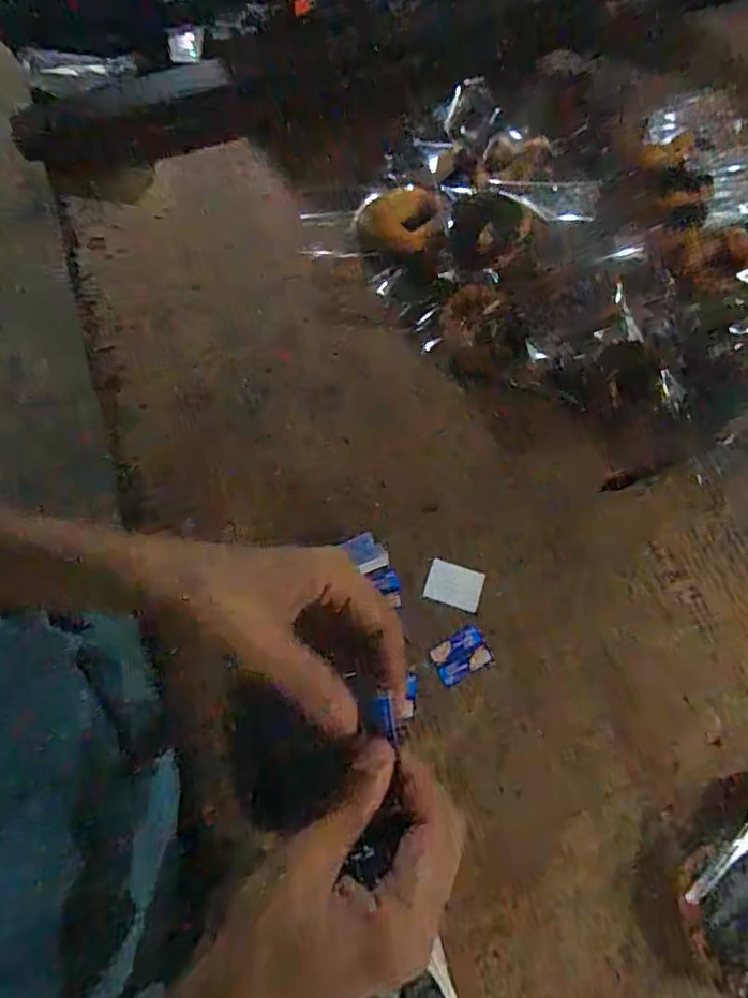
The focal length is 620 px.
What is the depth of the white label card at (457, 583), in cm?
58.8
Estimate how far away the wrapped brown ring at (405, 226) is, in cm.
70.1
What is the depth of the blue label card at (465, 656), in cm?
56.0
